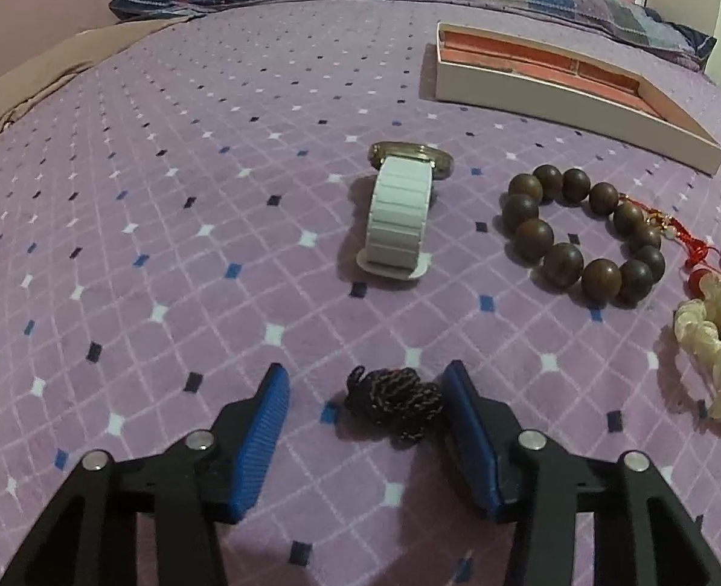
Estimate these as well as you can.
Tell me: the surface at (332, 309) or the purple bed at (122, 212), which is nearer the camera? the surface at (332, 309)
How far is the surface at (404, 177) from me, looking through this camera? 13.7 centimetres
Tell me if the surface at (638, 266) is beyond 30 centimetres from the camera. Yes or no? no
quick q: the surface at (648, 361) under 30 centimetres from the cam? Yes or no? yes
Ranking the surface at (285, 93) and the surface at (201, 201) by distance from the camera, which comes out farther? the surface at (285, 93)
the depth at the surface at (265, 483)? 10.7 centimetres
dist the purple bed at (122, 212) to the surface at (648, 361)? 28.1 centimetres
